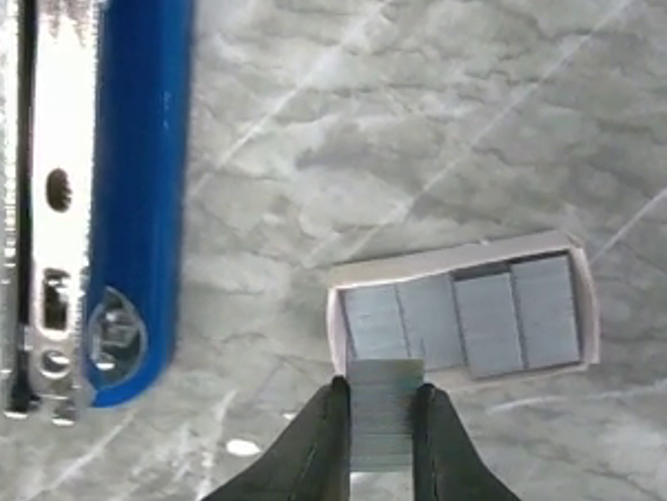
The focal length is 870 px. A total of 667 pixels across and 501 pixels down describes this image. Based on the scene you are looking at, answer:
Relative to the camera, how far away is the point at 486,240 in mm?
200

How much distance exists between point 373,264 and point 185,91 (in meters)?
0.056

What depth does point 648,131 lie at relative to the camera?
18.8 centimetres

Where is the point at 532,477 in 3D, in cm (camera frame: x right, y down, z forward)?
(5.2, 5.9, 22.1)

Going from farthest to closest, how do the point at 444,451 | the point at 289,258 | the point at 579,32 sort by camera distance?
the point at 289,258, the point at 579,32, the point at 444,451

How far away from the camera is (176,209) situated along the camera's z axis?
0.651 feet

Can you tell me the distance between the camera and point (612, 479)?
0.721 feet

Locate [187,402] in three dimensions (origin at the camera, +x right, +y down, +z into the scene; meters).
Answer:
(-0.036, 0.038, 0.220)

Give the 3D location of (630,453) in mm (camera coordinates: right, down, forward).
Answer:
(77, 52, 217)

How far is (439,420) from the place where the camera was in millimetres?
122

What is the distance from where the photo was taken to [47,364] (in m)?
0.183

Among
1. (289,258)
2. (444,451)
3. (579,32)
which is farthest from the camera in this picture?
(289,258)

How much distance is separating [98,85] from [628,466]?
15.6cm

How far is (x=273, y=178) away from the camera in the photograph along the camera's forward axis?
198mm

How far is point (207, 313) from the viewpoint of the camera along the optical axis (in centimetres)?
21.1

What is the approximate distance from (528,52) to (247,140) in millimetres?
64

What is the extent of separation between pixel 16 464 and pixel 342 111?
0.125 metres

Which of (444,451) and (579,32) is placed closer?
(444,451)

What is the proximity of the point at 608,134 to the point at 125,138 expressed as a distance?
0.338 ft

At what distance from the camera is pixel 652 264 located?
0.198m

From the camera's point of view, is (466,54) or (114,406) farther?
(114,406)

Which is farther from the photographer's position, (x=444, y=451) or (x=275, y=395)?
(x=275, y=395)

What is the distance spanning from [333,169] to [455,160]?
0.089 feet
